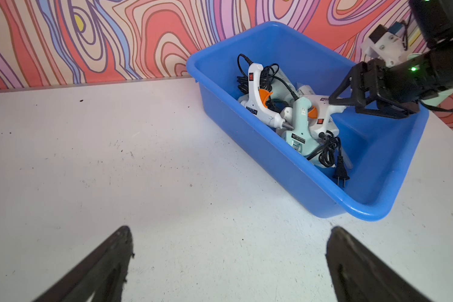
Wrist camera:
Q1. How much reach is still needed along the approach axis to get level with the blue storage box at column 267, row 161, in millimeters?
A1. 241 millimeters along the approach axis.

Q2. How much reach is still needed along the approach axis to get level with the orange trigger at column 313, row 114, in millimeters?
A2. 327 millimeters along the approach axis.

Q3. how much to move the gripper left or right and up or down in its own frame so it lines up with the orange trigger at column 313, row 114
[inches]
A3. The alignment correction needed for the orange trigger at column 313, row 114 in gripper coordinates is 7.0 inches to the right and 3.5 inches down.

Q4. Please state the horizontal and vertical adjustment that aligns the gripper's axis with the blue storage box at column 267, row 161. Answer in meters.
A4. It's 0.071 meters to the right and 0.141 meters down.

